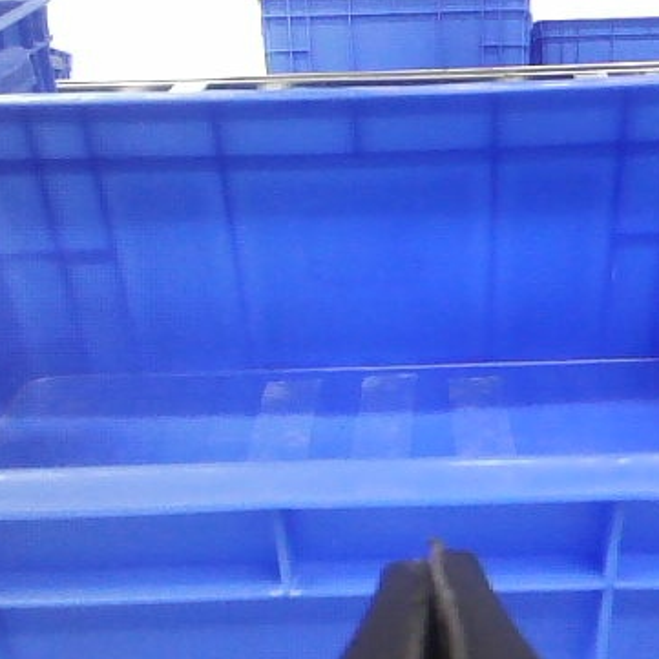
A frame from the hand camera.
Is the box located at (x=384, y=491) inside 2 cm of the manipulator's finger tips?
Nope.
